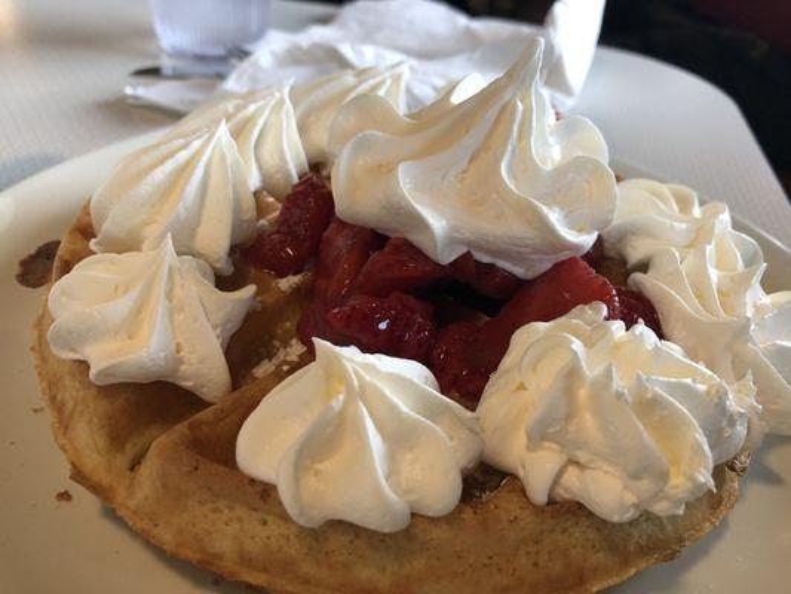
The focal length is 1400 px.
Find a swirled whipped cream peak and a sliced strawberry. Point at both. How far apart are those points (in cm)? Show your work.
Swirled whipped cream peak: at (481, 174), depth ≈ 28.6 cm
Sliced strawberry: at (512, 318), depth ≈ 28.4 cm
Offset across the image ≈ 3.0 cm
Depth offset = 28.6 - 28.4 = 0.2 cm
Total distance = √(offset across the image² + depth offset²) = √(3.0² + 0.2²) = 3.0 cm
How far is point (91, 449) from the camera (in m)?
0.269
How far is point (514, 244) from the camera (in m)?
0.282
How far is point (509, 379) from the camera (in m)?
0.263
